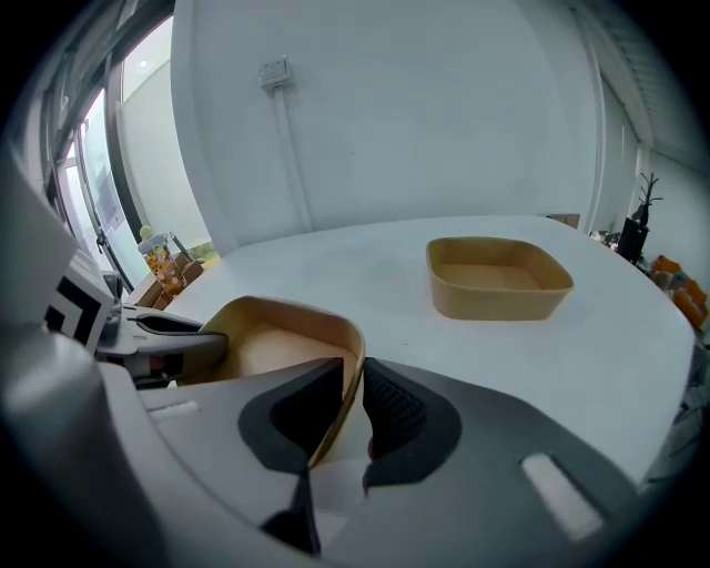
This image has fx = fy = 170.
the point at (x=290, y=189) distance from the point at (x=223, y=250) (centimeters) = 33
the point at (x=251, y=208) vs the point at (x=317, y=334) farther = point at (x=251, y=208)
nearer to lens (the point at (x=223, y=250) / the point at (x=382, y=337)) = point at (x=382, y=337)
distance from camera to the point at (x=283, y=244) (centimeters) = 45
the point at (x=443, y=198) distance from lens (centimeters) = 49
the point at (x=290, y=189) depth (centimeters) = 46
